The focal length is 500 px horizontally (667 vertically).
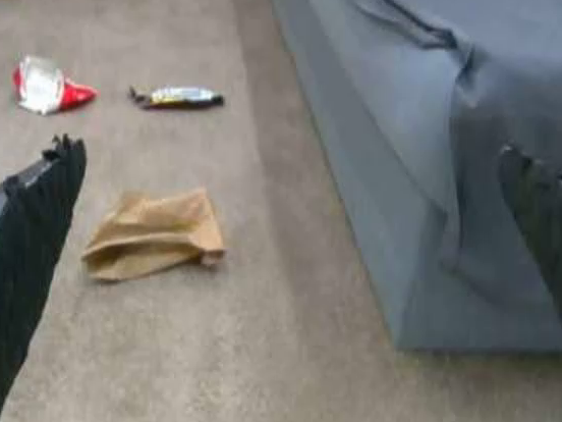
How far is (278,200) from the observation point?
848mm

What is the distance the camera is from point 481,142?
0.453 meters

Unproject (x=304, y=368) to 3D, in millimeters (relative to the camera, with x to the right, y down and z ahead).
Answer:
(28, 141, 614)

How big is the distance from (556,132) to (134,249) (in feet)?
1.641

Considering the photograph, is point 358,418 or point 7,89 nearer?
point 358,418

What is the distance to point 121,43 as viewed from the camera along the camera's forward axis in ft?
4.097

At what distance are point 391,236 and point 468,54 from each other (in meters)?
0.230

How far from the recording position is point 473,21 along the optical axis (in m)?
0.515

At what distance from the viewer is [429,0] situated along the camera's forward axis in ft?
1.860

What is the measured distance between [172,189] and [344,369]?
37.3cm

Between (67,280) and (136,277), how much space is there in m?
0.091

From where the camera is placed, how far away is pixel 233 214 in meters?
0.804

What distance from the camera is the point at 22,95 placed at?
0.951 meters

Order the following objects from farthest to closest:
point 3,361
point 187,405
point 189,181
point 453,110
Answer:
point 189,181 → point 187,405 → point 453,110 → point 3,361

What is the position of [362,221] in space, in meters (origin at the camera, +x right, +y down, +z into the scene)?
(0.119, 0.011, 0.741)

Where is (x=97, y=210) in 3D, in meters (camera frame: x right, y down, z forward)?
(-0.288, -0.001, 0.764)

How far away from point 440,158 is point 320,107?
0.488 meters

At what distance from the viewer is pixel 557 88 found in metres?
0.454

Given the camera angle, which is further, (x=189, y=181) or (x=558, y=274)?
(x=189, y=181)

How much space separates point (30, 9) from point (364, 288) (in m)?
1.150

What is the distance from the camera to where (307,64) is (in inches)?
40.52

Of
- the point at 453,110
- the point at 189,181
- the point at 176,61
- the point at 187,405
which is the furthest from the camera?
the point at 176,61

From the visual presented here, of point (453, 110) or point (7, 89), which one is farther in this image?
point (7, 89)
